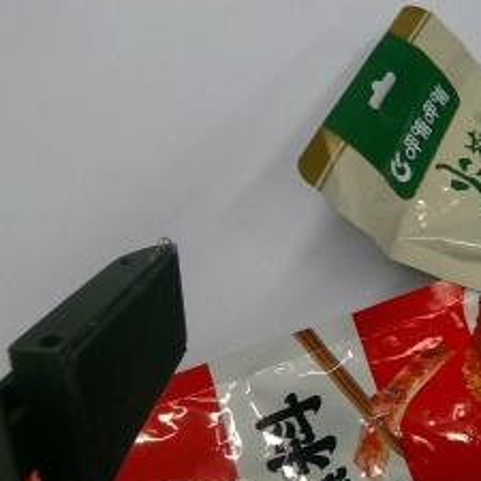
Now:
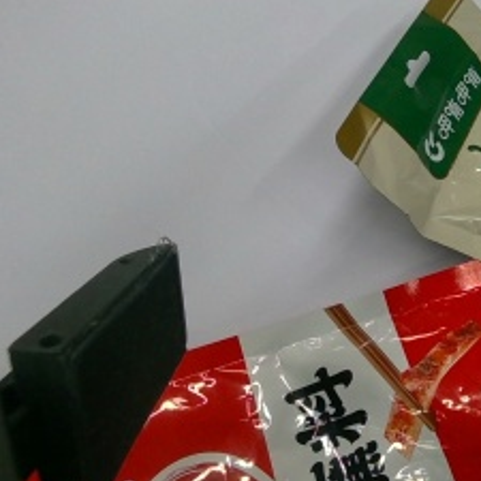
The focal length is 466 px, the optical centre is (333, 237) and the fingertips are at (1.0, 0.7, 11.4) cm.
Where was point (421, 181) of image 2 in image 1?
[387, 203]
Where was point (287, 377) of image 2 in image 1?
[257, 404]
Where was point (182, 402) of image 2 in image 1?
[153, 434]
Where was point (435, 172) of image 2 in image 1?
[401, 192]
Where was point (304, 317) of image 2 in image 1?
[274, 342]
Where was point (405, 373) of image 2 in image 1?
[373, 397]
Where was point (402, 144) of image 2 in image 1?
[367, 166]
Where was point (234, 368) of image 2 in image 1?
[204, 396]
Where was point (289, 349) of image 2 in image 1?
[259, 375]
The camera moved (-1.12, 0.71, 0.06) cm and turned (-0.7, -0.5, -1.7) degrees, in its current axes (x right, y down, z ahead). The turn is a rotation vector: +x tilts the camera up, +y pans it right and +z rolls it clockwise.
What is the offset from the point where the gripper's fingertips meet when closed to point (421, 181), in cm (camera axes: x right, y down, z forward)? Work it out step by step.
Match in image 1: (387, 203)
Lens distortion: small
Without the rotation = (387, 203) rotated by (0.7, 0.5, 1.7) degrees = (392, 199)
Parallax in x = 392 - 421 = -29 px
Pixels from centre = 392 - 333 = 59 px
Depth = (focal length * move right - pixels from centre * move ahead) / parallax = (466 * (-1.12) - 59 * 0.06) / (-29) = (-521.92 - 3.54) / (-29) = -525.46 / (-29) = 18.1 cm
Right of the camera = (x - centre x) * depth / focal length = (421 - 333) * 18.1 / 466 = 3.4 cm
Down from the camera = (y - centre y) * depth / focal length = (181 - 237) * 18.1 / 466 = -2.2 cm
From the fingertips = (right, down, depth) - fingertips = (3.4, -2.2, 18.1) - (1.0, 0.7, 11.4) = (2.4, -2.9, 6.7) cm
Between the fingers? no
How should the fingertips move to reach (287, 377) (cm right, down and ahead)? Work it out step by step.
Match in image 1: (257, 404)
Lens distortion: small
Without the rotation = (257, 404) rotated by (0.7, 0.5, 1.7) degrees = (257, 395)
Parallax in x = 257 - 287 = -30 px
Pixels from centre = 257 - 333 = -76 px
Depth = (focal length * move right - pixels from centre * move ahead) / parallax = (466 * (-1.12) - (-76) * 0.06) / (-30) = (-521.92 - (-4.56)) / (-30) = -517.36 / (-30) = 17.2 cm
Right of the camera = (x - centre x) * depth / focal length = (287 - 333) * 17.2 / 466 = -1.7 cm
Down from the camera = (y - centre y) * depth / focal length = (377 - 237) * 17.2 / 466 = 5.2 cm
From the fingertips = (right, down, depth) - fingertips = (-1.7, 5.2, 17.2) - (1.0, 0.7, 11.4) = (-2.7, 4.5, 5.8) cm
Between the fingers? no
